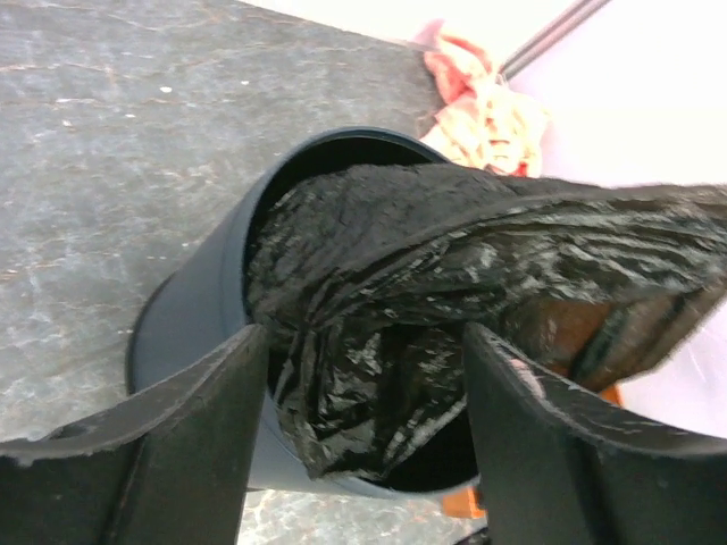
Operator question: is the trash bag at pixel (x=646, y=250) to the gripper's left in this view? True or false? False.
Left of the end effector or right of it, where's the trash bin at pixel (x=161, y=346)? Left.
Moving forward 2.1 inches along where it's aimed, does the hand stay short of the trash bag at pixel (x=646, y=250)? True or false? False.
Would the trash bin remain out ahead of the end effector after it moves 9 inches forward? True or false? False.
